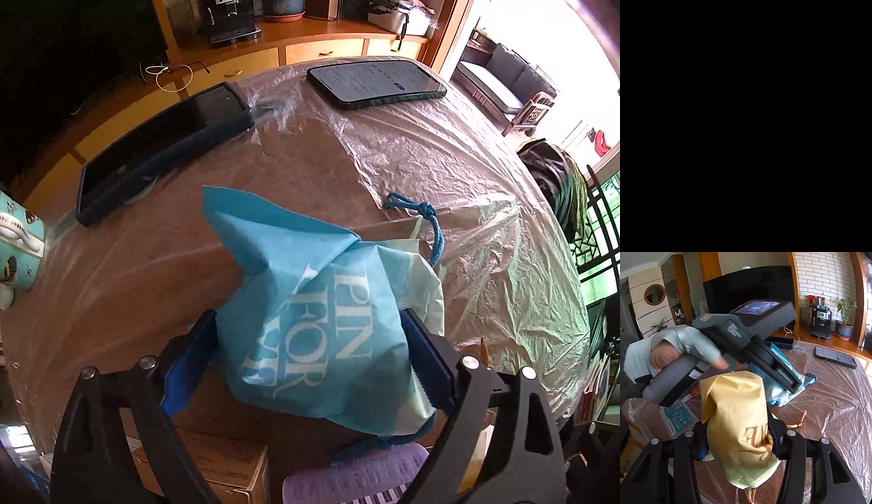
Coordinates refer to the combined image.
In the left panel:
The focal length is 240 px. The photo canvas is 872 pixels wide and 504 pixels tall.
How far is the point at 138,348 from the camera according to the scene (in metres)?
0.104

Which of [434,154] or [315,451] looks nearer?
[315,451]

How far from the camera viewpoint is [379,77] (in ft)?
0.581

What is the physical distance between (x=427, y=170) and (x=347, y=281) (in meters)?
0.118

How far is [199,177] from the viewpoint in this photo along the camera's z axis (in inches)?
5.43

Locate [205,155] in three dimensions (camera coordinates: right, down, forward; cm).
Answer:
(-7.1, -6.6, 14.4)

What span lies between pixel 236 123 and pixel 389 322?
0.150m

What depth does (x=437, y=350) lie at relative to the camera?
0.241 feet

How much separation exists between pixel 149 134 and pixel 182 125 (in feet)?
0.100

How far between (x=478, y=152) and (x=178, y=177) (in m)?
0.246

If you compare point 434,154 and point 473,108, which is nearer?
point 434,154

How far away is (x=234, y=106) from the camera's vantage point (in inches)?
5.64

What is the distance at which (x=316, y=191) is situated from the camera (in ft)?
0.452

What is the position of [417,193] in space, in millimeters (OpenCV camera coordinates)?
(71, -38, 141)

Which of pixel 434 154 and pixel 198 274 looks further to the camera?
pixel 434 154

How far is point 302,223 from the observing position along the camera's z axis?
86mm

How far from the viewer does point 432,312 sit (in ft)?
0.339
